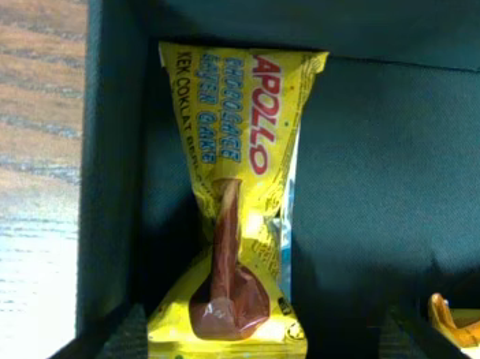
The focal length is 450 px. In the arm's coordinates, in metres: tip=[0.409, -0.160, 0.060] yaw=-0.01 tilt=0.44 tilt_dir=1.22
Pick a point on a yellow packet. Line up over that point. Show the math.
Yellow packet: pixel (224, 332)
Spot straight below the gripper: (240, 285)
Offset right in the picture ≈ -0.005 m
Offset up in the picture ≈ -0.013 m
Picture right, in the arm's axes = (cos(yaw), sin(yaw)) = (cos(-0.01), sin(-0.01)) = (1.000, -0.010)
Picture up, in the arm's axes = (-sin(yaw), cos(yaw)) = (0.010, 1.000)
Move = offset right × picture right + offset up × picture up = -0.005 × (1.000, -0.010) + (-0.013) × (0.010, 1.000) = (-0.005, -0.013) m
Goal = tip + move = (0.409, -0.160) + (-0.005, -0.013) = (0.404, -0.173) m
Distance to move = √((-0.005)² + (-0.013)²) = 0.014 m
Lined up before moving (within 0.02 m)? 0.014 < 0.02, so yes
